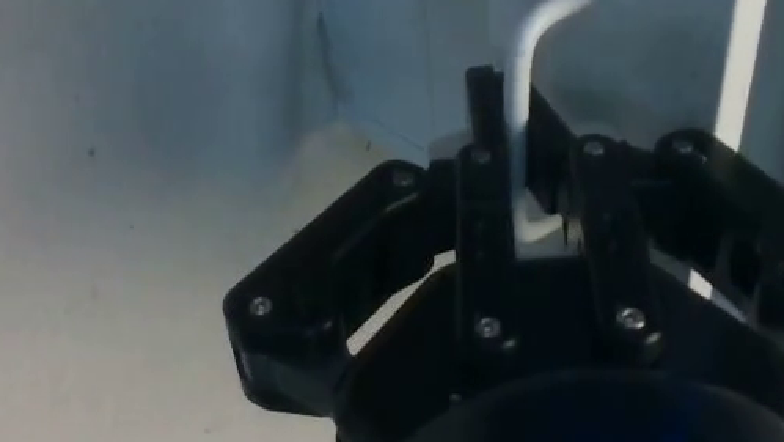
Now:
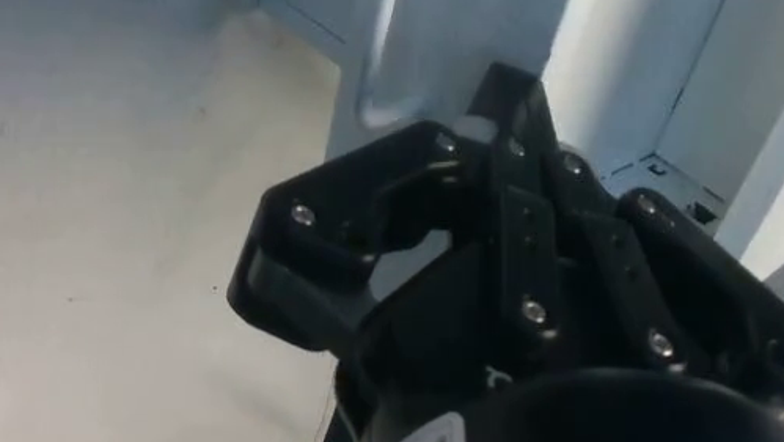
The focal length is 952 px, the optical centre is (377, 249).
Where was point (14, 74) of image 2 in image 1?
[94, 241]
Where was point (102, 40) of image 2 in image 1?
[176, 189]
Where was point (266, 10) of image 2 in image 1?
[344, 120]
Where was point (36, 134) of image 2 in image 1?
[130, 290]
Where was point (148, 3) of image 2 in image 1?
[215, 145]
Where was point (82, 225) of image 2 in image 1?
[199, 362]
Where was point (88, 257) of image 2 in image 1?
[214, 389]
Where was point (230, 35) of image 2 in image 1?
[311, 153]
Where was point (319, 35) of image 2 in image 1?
[394, 141]
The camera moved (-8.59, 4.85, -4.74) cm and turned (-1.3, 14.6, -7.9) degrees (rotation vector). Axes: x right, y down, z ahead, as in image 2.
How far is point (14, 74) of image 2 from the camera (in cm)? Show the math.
In image 1: (94, 241)
Lens distortion: small
With the camera's turn undone = (94, 241) rotated by (1.3, -14.6, 7.9) degrees = (-192, 155)
Shift in x = -192 - 14 = -206 px
Pixels from centre = -192 - 377 = -569 px
Depth = (focal length × move right - pixels from centre × move ahead) / shift = (952 × (-8.59) - (-569) × (-4.74)) / (-206) = (-8177.68 - 2697.06) / (-206) = -10874.74 / (-206) = 52.8 cm
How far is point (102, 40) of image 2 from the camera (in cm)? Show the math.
In image 1: (176, 189)
Lens distortion: small
With the camera's turn undone = (176, 189) rotated by (1.3, -14.6, 7.9) degrees = (-85, 113)
Shift in x = -85 - 102 = -187 px
Pixels from centre = -85 - 377 = -462 px
Depth = (focal length × move right - pixels from centre × move ahead) / shift = (952 × (-8.59) - (-462) × (-4.74)) / (-187) = (-8177.68 - 2189.88) / (-187) = -10367.56 / (-187) = 55.4 cm
